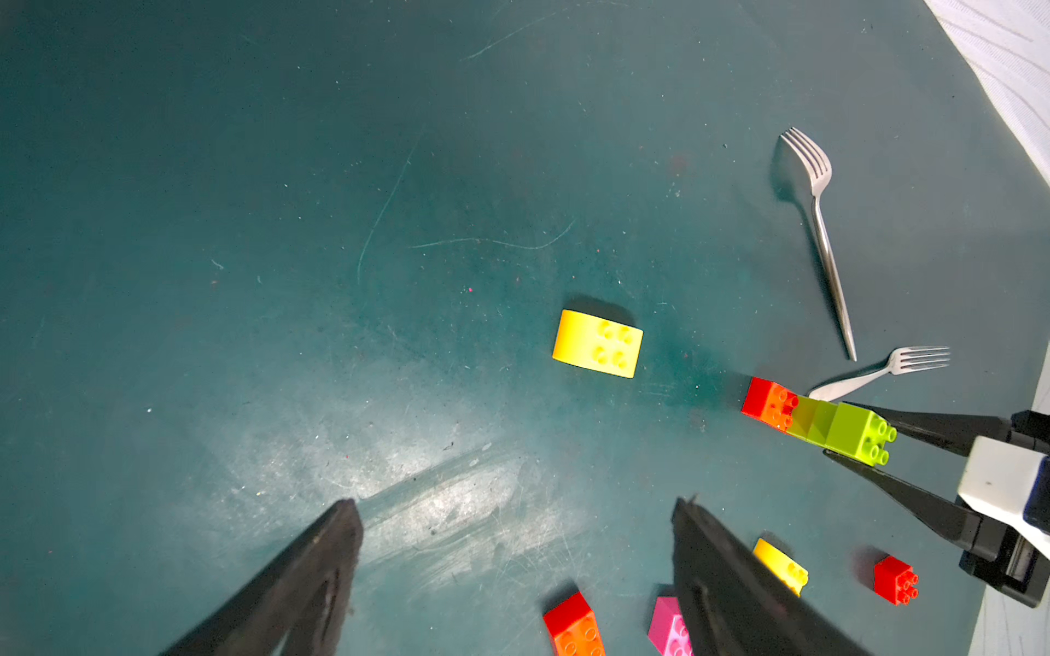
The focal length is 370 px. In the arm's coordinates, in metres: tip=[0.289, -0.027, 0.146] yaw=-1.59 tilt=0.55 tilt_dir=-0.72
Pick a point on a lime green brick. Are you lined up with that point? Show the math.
Lime green brick: at (858, 433)
Spot straight below the gripper: (435, 394)
Error right in the picture ≈ 0.270 m
Error up in the picture ≈ -0.032 m
Picture right, in the arm's axes = (cos(yaw), sin(yaw)) = (cos(-1.59), sin(-1.59)) = (-0.019, -1.000)
Picture up, in the arm's axes = (-sin(yaw), cos(yaw)) = (1.000, -0.019)
Move = error right * picture right + error up * picture up = 0.270 * (-0.019, -1.000) + (-0.032) * (1.000, -0.019) = (-0.037, -0.269) m
New position = tip + move = (0.289, -0.027) + (-0.037, -0.269) = (0.252, -0.296) m
Distance to move = sqrt((-0.037)^2 + (-0.269)^2) = 0.272 m
Lined up (within 0.02 m)? 0.272 >= 0.02, so no
